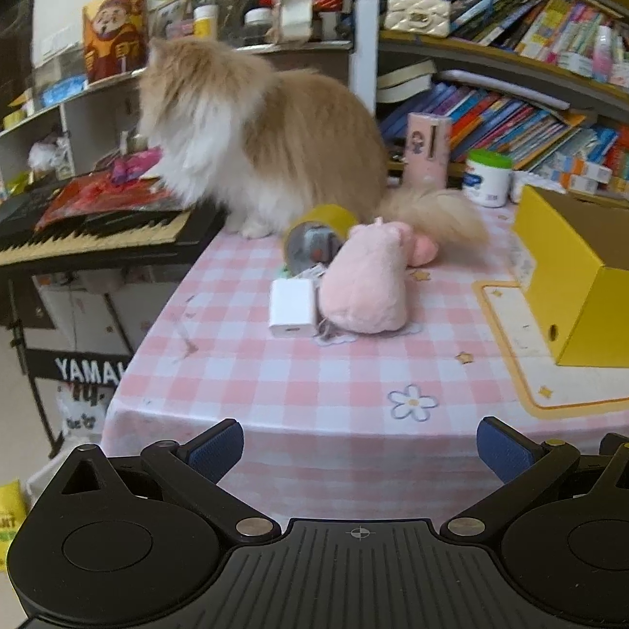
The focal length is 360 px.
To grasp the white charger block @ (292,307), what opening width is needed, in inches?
1.8 inches

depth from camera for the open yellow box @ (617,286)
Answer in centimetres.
26.2 centimetres

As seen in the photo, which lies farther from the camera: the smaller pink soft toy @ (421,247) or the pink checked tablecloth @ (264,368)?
the smaller pink soft toy

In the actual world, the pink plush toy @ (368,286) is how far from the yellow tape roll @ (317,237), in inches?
4.0 inches

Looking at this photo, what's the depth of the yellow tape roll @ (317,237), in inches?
14.7 inches

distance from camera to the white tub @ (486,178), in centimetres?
61.8 centimetres

